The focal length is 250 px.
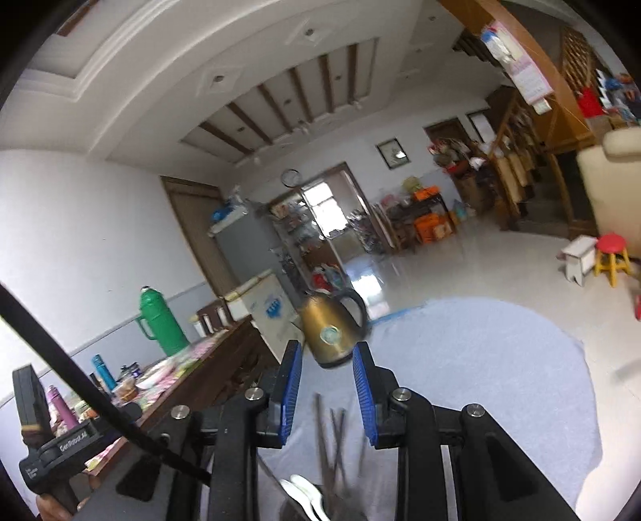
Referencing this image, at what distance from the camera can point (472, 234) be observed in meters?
3.117

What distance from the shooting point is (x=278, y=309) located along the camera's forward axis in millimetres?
2445

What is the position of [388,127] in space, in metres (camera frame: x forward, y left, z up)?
(3.992, -1.241, 3.024)

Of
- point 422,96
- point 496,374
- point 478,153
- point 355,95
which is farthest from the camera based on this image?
point 422,96

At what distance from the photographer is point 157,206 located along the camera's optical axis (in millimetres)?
2104

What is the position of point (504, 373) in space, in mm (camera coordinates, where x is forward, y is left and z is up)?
(327, -315, -160)

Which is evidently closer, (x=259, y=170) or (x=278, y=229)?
(x=278, y=229)

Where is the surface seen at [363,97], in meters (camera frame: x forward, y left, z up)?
(3.271, -0.653, 3.142)

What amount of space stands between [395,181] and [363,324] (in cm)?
426.3

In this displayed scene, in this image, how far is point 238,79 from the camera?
1629mm

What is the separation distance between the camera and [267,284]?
2461 millimetres

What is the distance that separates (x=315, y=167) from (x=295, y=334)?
3.284m

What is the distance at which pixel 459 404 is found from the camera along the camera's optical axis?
1.091 ft

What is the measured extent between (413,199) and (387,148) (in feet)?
4.278

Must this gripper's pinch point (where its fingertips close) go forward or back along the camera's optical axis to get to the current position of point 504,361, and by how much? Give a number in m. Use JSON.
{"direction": "forward", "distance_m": 0.222}

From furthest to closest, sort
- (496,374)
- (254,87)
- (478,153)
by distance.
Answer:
(478,153)
(254,87)
(496,374)

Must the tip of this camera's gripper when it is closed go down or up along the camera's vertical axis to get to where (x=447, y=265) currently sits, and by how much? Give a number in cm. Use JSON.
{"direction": "up", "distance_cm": 24.3}

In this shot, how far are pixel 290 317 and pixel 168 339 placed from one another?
71.82 inches

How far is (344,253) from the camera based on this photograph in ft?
16.868

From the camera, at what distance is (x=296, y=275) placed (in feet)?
11.344

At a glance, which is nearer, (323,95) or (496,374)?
(496,374)

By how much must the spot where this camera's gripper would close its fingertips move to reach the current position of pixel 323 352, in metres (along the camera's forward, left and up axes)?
(0.558, 0.005, -0.164)

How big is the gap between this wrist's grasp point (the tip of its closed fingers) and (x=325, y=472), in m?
0.172

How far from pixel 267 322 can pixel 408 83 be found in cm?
482.9

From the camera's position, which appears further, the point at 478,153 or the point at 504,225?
the point at 504,225

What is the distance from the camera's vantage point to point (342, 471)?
1.059 ft

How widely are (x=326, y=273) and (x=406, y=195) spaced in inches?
80.73
